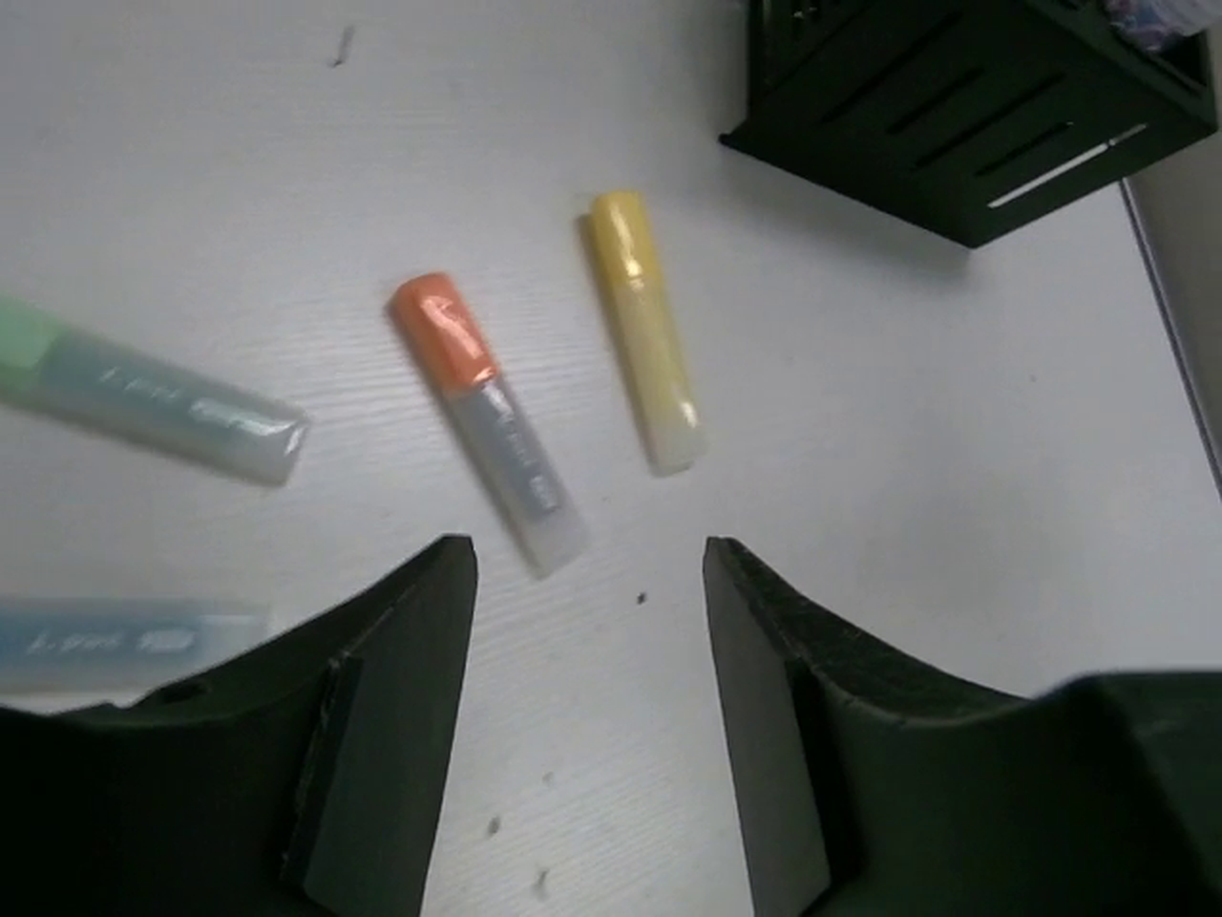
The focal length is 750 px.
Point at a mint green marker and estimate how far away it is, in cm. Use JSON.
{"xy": [144, 392], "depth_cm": 22.7}
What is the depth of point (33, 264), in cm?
22.6
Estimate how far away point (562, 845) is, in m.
0.272
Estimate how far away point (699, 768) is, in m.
0.303
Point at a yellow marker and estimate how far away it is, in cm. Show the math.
Location: (644, 331)
Edge pixels: (612, 194), (681, 468)
Span in pixels = sqrt((681 - 612)^2 + (468 - 194)^2) = 283 px
Actual span ≈ 11.9 cm
Distance = focal length * actual span / span in pixels = 750 * 11.9 / 283 = 31.5 cm
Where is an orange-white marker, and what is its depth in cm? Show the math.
Location: (487, 426)
Edge pixels: (410, 282), (570, 560)
Span in pixels = sqrt((570 - 410)^2 + (560 - 282)^2) = 321 px
Actual span ≈ 11.9 cm
Distance = focal length * actual span / span in pixels = 750 * 11.9 / 321 = 27.8 cm
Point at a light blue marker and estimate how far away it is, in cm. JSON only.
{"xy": [115, 637], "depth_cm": 21.5}
